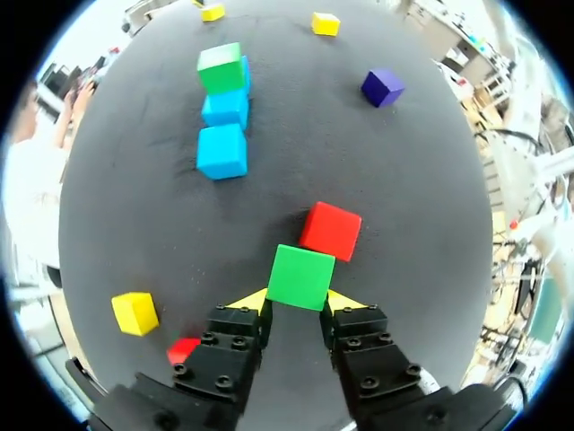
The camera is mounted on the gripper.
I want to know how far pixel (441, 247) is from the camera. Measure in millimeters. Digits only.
152
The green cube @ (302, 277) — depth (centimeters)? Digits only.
9.1
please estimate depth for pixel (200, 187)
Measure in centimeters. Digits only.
13.7
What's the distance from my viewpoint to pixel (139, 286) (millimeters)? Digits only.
122
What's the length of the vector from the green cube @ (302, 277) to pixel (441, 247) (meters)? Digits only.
0.160
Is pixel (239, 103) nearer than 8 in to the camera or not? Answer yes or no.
Yes.
